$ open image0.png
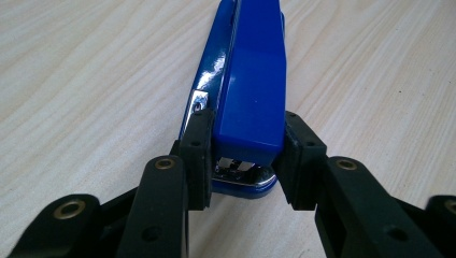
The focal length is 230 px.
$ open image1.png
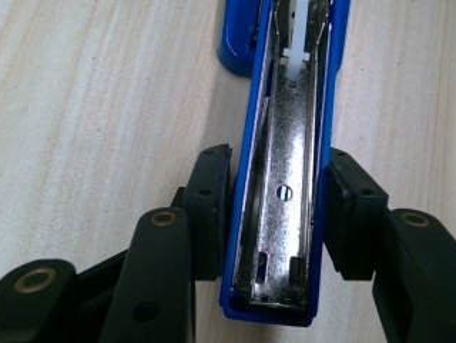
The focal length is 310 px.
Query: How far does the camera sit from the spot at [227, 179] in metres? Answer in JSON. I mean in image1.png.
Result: {"estimate_m": 0.092}
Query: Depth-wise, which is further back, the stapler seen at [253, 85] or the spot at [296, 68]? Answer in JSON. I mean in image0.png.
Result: {"estimate": "spot at [296, 68]"}
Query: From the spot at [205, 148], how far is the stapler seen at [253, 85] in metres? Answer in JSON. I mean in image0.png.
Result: {"estimate_m": 0.028}
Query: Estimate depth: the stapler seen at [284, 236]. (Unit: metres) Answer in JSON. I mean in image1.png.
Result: {"estimate_m": 0.081}
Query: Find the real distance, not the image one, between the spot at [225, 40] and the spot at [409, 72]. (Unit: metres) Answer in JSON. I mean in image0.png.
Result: {"estimate_m": 0.146}
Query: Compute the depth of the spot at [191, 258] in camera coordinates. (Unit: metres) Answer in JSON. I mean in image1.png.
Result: {"estimate_m": 0.068}
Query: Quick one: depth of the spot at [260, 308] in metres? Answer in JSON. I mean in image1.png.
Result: {"estimate_m": 0.079}
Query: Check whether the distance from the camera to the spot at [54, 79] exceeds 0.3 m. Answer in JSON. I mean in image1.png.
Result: {"estimate": false}
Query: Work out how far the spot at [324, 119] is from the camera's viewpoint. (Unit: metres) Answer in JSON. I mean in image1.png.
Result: {"estimate_m": 0.085}
